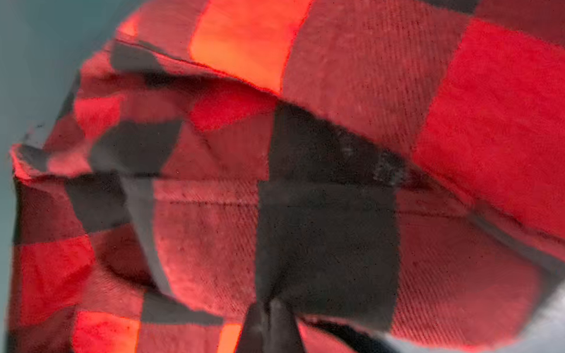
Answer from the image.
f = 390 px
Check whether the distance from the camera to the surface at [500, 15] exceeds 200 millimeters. no
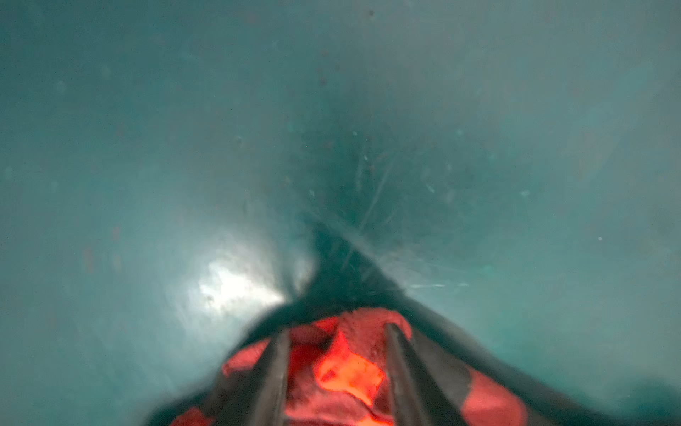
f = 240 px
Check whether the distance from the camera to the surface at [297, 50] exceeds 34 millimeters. yes
